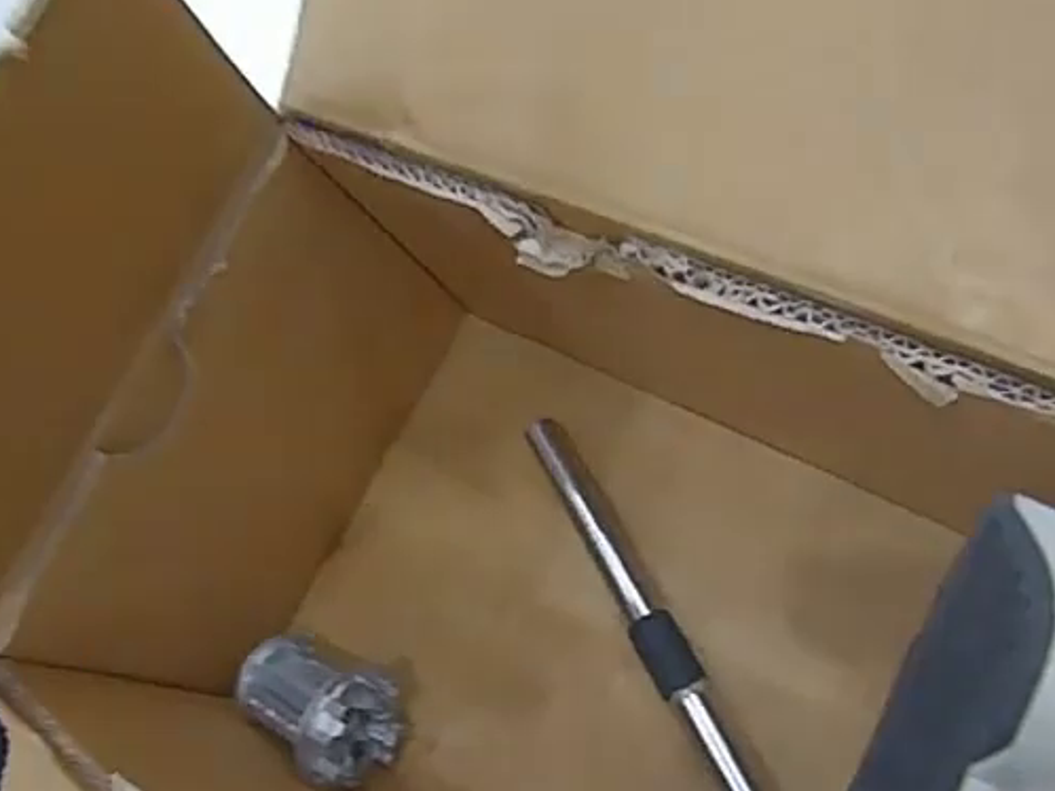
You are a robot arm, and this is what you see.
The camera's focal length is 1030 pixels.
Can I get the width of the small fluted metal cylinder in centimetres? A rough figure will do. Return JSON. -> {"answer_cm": 4}
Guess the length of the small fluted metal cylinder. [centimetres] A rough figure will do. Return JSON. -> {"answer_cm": 7}
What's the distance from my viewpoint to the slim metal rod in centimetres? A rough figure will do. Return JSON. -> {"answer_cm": 39}
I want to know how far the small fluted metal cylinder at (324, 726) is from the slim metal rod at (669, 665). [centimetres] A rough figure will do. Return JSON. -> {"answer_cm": 14}
